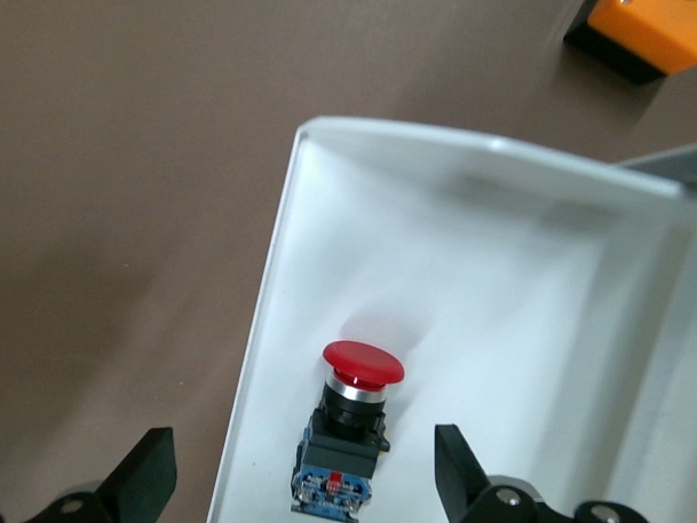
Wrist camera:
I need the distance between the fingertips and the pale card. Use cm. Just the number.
Can't see any pale card
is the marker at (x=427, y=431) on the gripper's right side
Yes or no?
No marker visible
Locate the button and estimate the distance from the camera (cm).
(x=348, y=432), 21.0 centimeters
